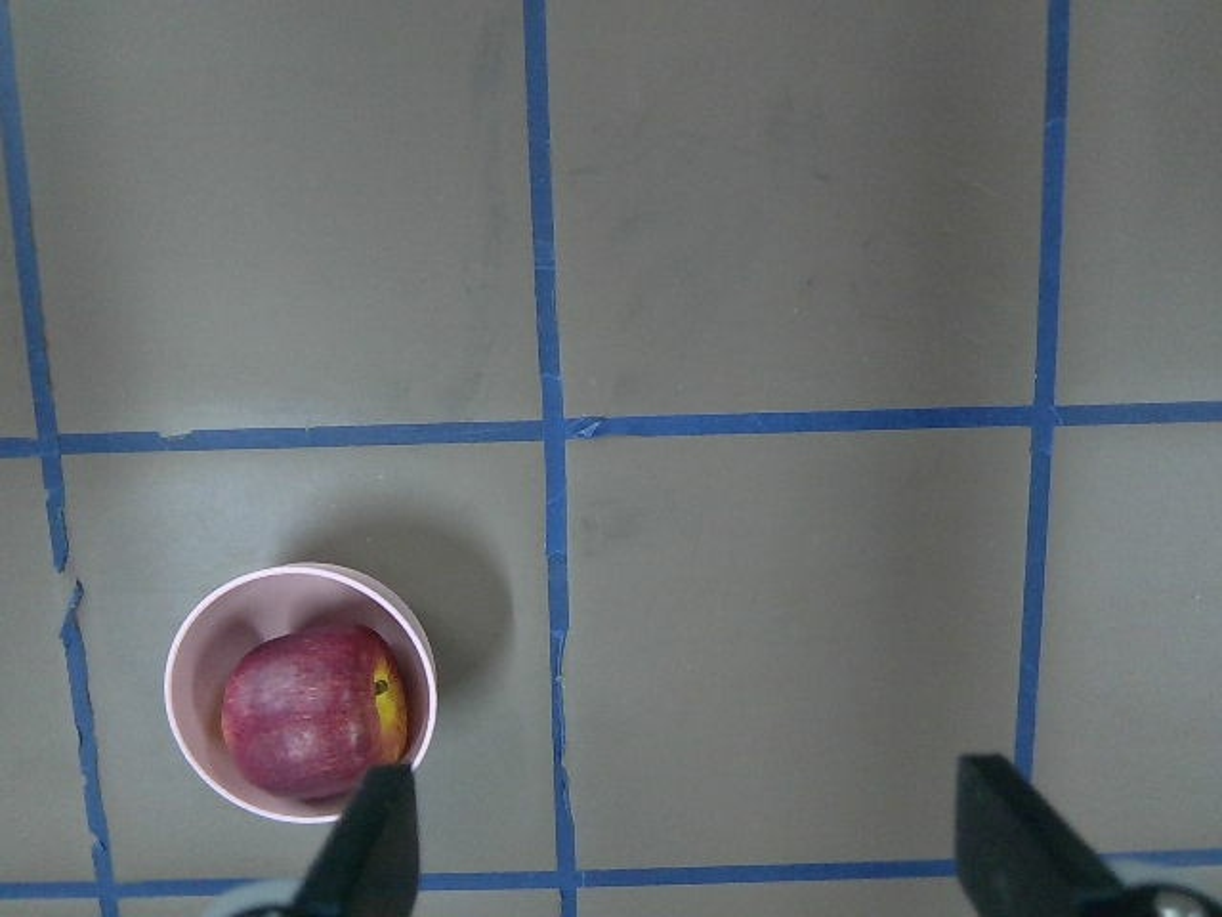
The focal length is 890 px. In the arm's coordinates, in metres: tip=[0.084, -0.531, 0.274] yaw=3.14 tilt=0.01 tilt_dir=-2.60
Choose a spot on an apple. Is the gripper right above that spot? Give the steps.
Apple: pixel (316, 702)
Going straight down, the gripper lands at: (638, 527)
Offset right in the picture ≈ -0.138 m
Offset up in the picture ≈ -0.059 m
Picture right, in the arm's axes = (cos(yaw), sin(yaw)) = (cos(3.14), sin(3.14)) = (-1.000, 0.002)
Picture up, in the arm's axes = (-sin(yaw), cos(yaw)) = (-0.002, -1.000)
Move = offset right × picture right + offset up × picture up = -0.138 × (-1.000, 0.002) + (-0.059) × (-0.002, -1.000) = (0.138, 0.059) m
Target = tip + move = (0.084, -0.531) + (0.138, 0.059) = (0.222, -0.472) m
Length of the move = √(0.138² + 0.059²) = 0.150 m
Lined up (within 0.02 m)? 0.150 ≥ 0.02, so no
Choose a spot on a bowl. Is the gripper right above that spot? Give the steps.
Bowl: pixel (270, 602)
Going straight down, the gripper lands at: (638, 527)
Offset right in the picture ≈ -0.178 m
Offset up in the picture ≈ -0.031 m
Picture right, in the arm's axes = (cos(yaw), sin(yaw)) = (cos(3.14), sin(3.14)) = (-1.000, 0.002)
Picture up, in the arm's axes = (-sin(yaw), cos(yaw)) = (-0.002, -1.000)
Move = offset right × picture right + offset up × picture up = -0.178 × (-1.000, 0.002) + (-0.031) × (-0.002, -1.000) = (0.178, 0.031) m
Target = tip + move = (0.084, -0.531) + (0.178, 0.031) = (0.262, -0.500) m
Length of the move = √(0.178² + 0.031²) = 0.181 m
Lined up (within 0.02 m)? 0.181 ≥ 0.02, so no
